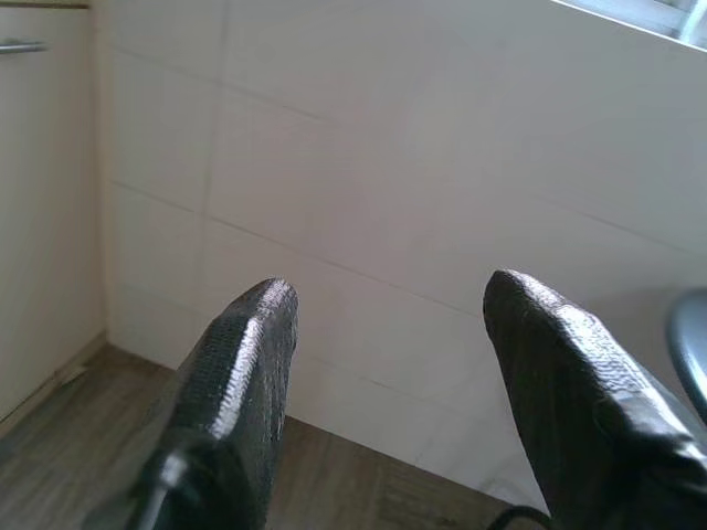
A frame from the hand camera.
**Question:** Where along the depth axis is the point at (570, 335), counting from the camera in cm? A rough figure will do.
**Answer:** 7 centimeters

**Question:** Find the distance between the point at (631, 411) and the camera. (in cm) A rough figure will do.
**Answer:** 6 centimeters

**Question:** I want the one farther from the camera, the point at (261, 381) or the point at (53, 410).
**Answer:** the point at (53, 410)

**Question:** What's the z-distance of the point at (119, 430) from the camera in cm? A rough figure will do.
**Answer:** 90 centimeters

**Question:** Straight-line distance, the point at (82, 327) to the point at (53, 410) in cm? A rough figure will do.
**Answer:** 17 centimeters

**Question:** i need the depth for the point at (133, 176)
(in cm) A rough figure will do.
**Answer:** 82 centimeters

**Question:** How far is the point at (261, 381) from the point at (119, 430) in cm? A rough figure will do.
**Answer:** 100 centimeters

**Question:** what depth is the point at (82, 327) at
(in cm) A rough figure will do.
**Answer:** 93 centimeters

